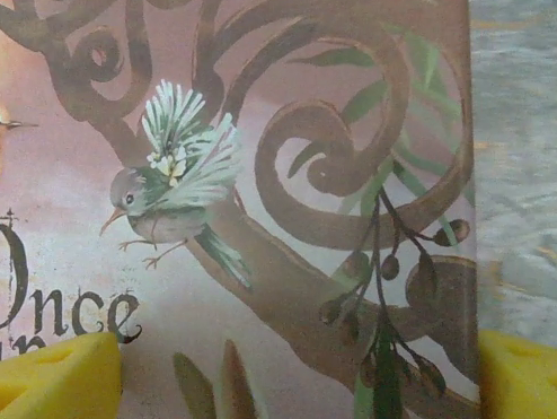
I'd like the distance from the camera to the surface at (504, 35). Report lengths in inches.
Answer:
About 5.9 in.
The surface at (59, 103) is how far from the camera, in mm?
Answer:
About 104 mm.
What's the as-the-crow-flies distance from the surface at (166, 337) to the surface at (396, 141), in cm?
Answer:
About 6.2 cm.
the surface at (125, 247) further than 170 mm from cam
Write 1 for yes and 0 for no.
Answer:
0
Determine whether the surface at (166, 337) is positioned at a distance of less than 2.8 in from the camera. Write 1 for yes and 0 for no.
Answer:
0
